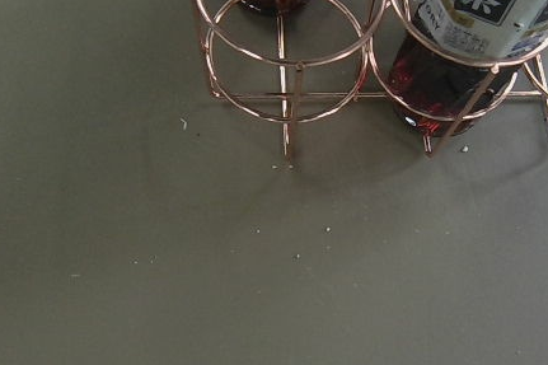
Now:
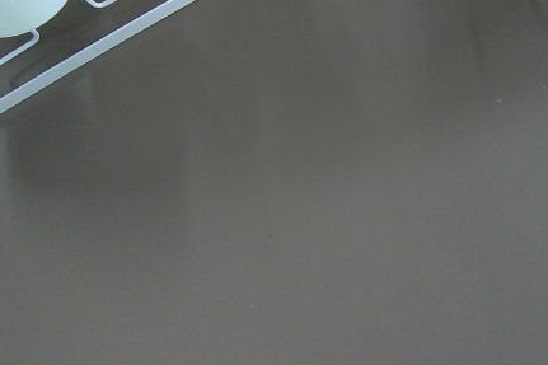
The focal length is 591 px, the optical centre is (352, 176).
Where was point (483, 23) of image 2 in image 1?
[78, 177]
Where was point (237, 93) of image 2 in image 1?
out of view
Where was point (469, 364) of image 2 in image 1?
out of view
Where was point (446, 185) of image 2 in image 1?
out of view
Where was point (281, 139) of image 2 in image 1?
out of view
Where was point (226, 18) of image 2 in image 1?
out of view
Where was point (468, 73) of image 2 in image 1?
[43, 237]
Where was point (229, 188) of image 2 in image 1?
out of view
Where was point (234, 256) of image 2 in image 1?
out of view
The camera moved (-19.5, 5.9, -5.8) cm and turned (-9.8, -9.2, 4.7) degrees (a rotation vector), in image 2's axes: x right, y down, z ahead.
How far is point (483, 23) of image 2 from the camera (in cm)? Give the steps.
Match in image 1: (78, 177)
Lens distortion: small
Without the rotation = (78, 177) rotated by (9.8, 9.2, -4.7) degrees = (181, 96)
Disparity in x = 181 - 483 = -302 px
Pixels from centre = 181 - 352 = -171 px
Depth = (focal length * move right - pixels from centre * move ahead) / disparity = (591 * (-19.5) - (-171) * (-5.8)) / (-302) = (-11524.5 - 991.8) / (-302) = -12516.3 / (-302) = 41.4 cm
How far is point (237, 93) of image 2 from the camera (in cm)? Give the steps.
Match in image 1: out of view, so can't triangulate
Estimated depth: about 40.8 cm
